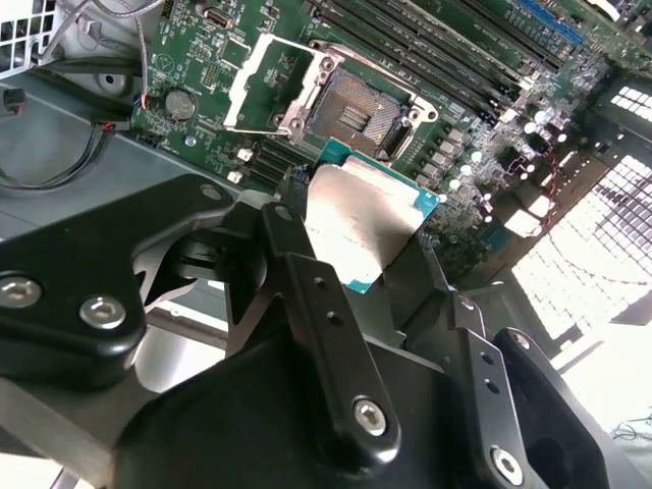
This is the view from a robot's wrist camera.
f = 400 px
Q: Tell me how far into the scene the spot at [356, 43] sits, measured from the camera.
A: 26 cm or so.
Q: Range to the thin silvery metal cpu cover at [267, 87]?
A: It's about 28 cm away.
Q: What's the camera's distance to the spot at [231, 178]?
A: Its depth is about 30 cm.
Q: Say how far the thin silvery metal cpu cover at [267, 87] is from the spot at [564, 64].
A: They're about 20 cm apart.
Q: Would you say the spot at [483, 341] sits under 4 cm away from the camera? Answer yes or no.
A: no
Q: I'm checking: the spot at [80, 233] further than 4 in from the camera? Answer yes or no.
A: no
